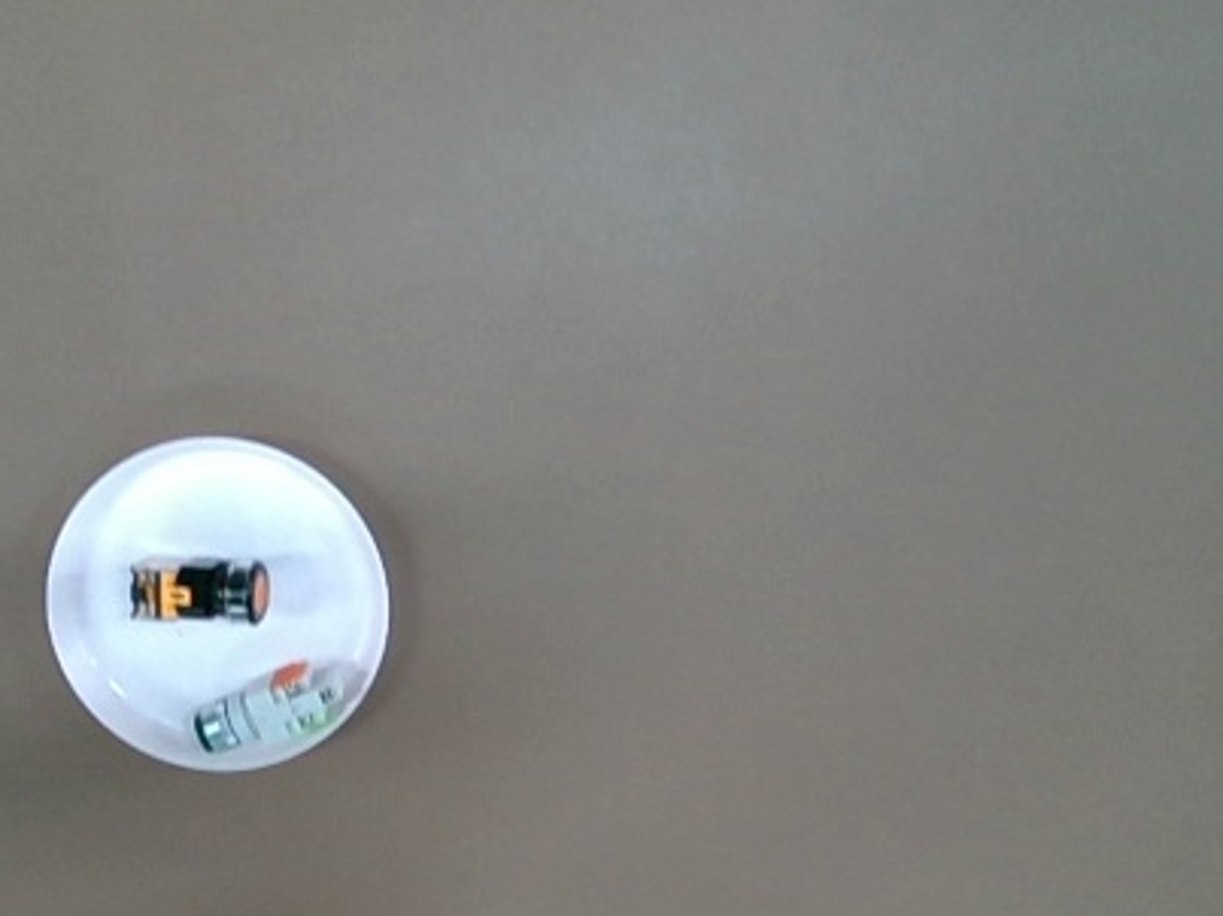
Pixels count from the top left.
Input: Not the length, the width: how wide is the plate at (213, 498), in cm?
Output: 18.4 cm.
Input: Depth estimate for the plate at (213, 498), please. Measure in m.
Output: 0.638 m.
